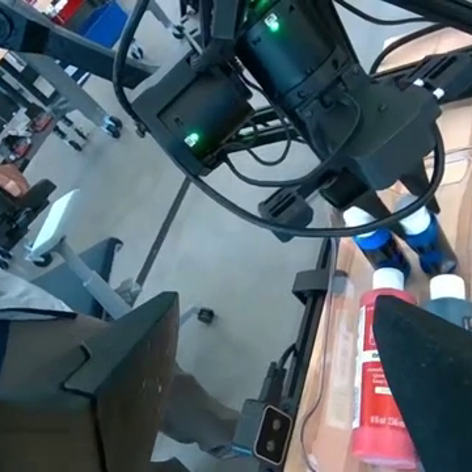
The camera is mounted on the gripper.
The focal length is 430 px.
On which side of the gripper does the bottle seen at (382, 439) appear in the picture, right or left?
=> right
Would a 20 centimetres advance of the gripper leave its fingertips short of the spot where they're even with the bottle seen at (382, 439)?
=> no
Hey, if I want the gripper to line up with the bottle seen at (382, 439), should it head down or up in the picture?
=> down
